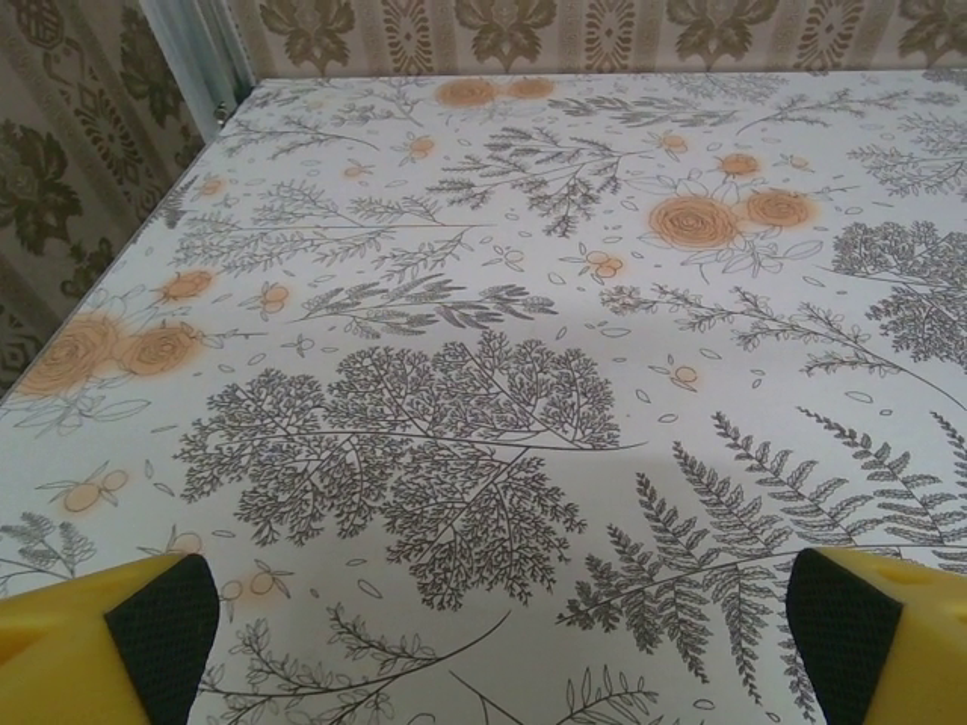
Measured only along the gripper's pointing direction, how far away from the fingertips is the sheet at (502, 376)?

Still 12.8 cm.

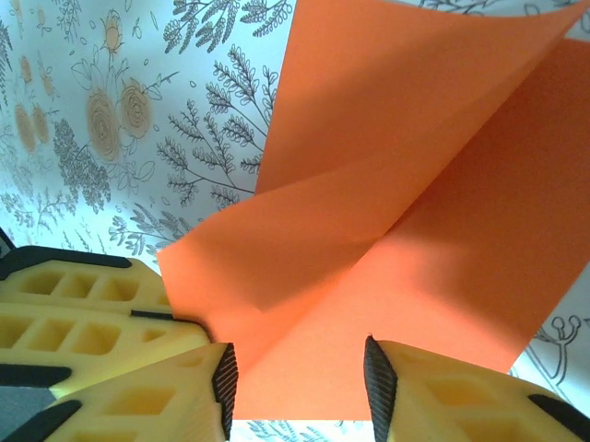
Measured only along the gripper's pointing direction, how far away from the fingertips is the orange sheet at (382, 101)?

Still 3.4 cm.

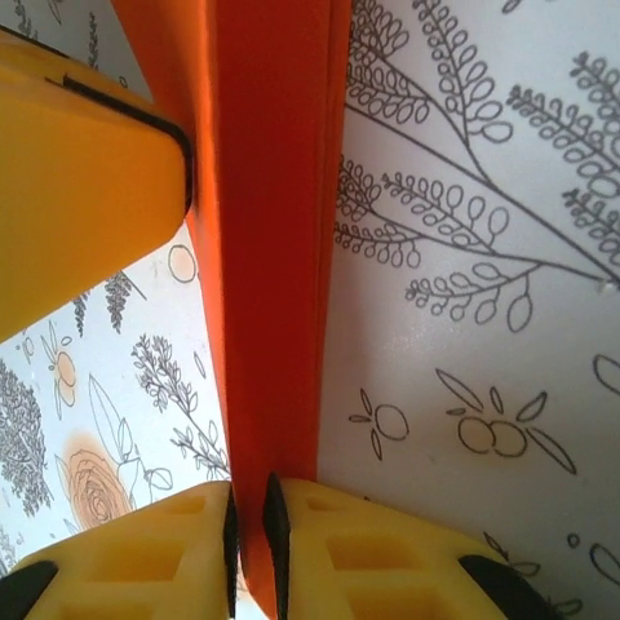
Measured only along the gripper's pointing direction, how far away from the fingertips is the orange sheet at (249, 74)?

Still 0.5 cm.

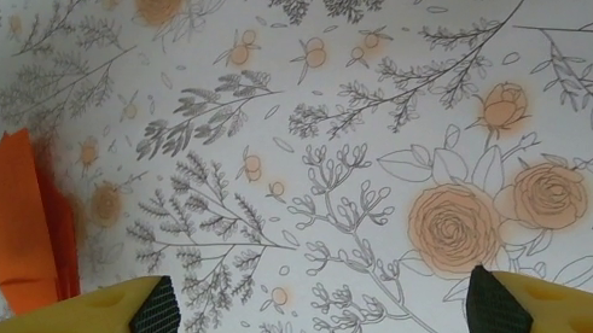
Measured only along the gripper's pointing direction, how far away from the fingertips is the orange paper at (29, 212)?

Still 19.3 cm.

